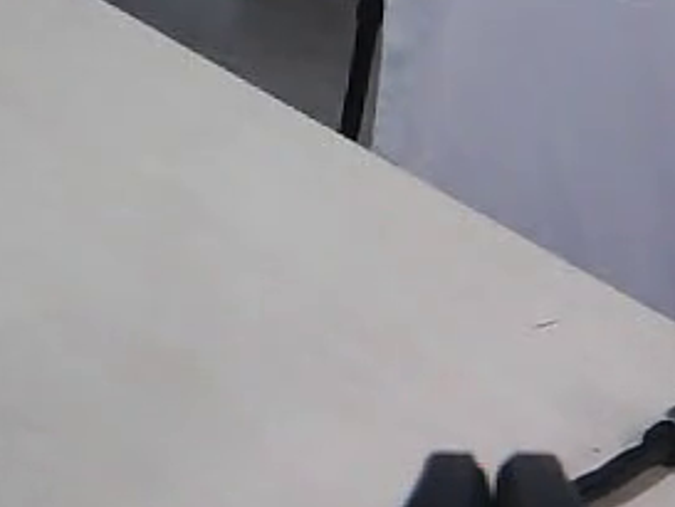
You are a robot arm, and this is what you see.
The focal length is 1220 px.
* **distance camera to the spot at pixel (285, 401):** 58.6 cm
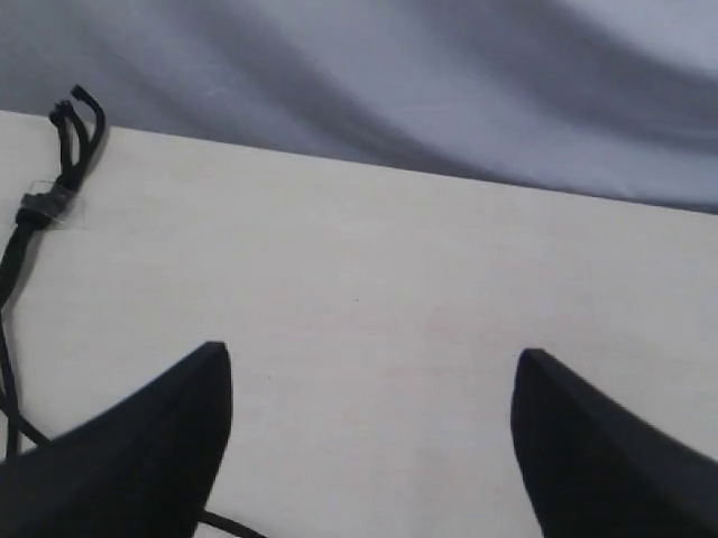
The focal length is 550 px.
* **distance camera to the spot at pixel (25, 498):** 6.0 cm
